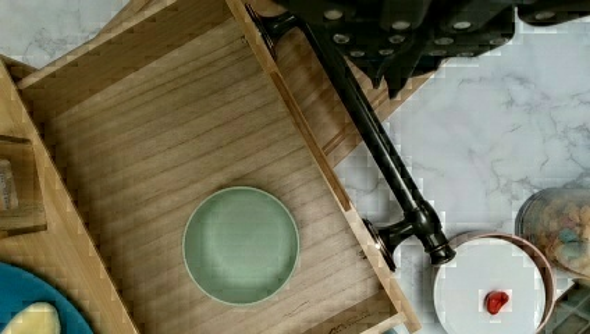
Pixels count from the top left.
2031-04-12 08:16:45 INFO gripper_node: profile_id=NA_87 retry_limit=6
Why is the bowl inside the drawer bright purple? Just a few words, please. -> It isn't purple; it's green.
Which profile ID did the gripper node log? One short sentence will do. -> The gripper node logged the profile ID NA_87.
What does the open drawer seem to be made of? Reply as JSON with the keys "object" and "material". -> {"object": "drawer", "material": "wood"}
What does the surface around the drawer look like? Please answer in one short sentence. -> It is a pale, white-grey surface with marble-like veins.
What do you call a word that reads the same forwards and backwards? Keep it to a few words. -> A palindrome.
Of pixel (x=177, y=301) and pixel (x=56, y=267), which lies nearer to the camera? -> That's pixel (x=56, y=267).
